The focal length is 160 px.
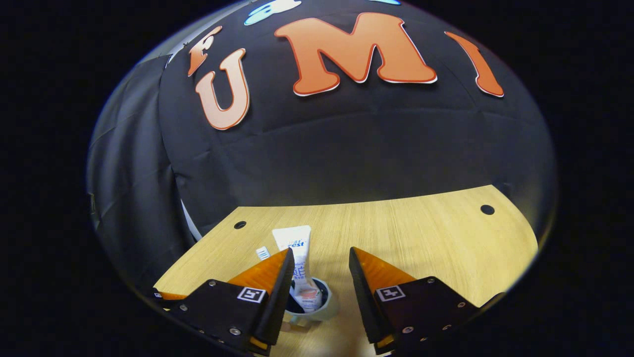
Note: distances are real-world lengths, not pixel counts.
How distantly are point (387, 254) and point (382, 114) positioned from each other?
384 millimetres

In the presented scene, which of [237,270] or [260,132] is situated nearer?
[237,270]

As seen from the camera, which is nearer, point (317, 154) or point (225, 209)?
point (317, 154)

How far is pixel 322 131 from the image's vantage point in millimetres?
429

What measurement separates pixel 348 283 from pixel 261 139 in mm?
525

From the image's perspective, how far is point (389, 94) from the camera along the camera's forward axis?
1.044 ft

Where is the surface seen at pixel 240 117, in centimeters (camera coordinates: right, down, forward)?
(-27.3, -26.0, 47.5)

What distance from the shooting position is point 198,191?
0.79 metres

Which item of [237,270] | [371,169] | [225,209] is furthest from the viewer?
[225,209]

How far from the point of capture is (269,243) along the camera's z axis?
1.363 ft

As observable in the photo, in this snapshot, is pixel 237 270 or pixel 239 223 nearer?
pixel 237 270

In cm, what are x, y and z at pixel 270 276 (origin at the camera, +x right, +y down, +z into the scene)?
(-3.3, 7.6, 9.1)

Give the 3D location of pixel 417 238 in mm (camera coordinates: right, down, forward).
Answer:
(237, 149, 301)

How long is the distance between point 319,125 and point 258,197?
43.2cm

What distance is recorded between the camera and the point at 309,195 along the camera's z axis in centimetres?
56.9

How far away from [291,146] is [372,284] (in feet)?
1.53

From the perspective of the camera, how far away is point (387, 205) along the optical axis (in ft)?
1.51

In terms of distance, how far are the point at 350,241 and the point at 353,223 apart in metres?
0.07

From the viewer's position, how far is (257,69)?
35.7 centimetres

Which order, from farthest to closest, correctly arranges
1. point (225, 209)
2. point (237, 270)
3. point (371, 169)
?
point (225, 209) → point (371, 169) → point (237, 270)

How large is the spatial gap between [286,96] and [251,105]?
135 millimetres

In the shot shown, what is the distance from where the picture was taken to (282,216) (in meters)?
0.55

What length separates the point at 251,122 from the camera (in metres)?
0.47
